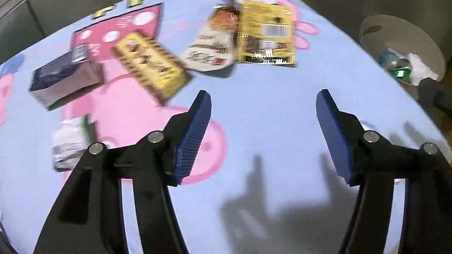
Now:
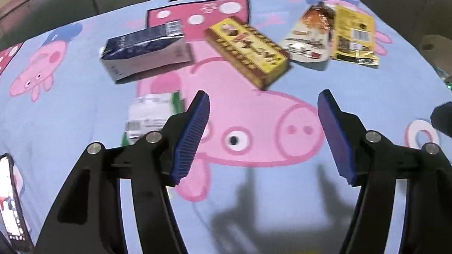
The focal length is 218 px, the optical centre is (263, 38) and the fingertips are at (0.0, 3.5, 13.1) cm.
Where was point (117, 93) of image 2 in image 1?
[48, 120]
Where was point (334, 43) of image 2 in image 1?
[241, 45]
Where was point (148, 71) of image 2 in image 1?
[68, 96]
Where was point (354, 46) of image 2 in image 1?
[266, 44]
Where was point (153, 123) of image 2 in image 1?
[70, 146]
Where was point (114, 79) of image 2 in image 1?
[45, 106]
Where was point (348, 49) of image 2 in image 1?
[258, 49]
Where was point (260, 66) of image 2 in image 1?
[154, 82]
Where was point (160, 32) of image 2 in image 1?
[68, 58]
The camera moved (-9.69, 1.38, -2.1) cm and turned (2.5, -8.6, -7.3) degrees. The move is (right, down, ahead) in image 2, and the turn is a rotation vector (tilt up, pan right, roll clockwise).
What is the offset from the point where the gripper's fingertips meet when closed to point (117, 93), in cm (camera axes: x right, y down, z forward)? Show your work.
Match in image 1: (48, 120)
Lens distortion: too large to triangulate
Depth by eye ≈ 24.7 cm
Right of the camera ≈ -20.3 cm
Down from the camera ≈ 7.7 cm
Offset = (right, down, depth) − fingertips = (-20.3, 7.7, 24.7) − (0.0, 3.5, 13.1) = (-20.3, 4.2, 11.6) cm
If I closed now, would that point be between the fingertips? no
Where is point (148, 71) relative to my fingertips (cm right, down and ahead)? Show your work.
Match in image 1: (68, 96)
Lens distortion: too large to triangulate
Depth by eye ≈ 28.1 cm
Right of the camera ≈ -16.6 cm
Down from the camera ≈ 4.7 cm
Offset = (right, down, depth) − fingertips = (-16.6, 4.7, 28.1) − (0.0, 3.5, 13.1) = (-16.6, 1.2, 15.0) cm
If I closed now, would that point be between the fingertips? no
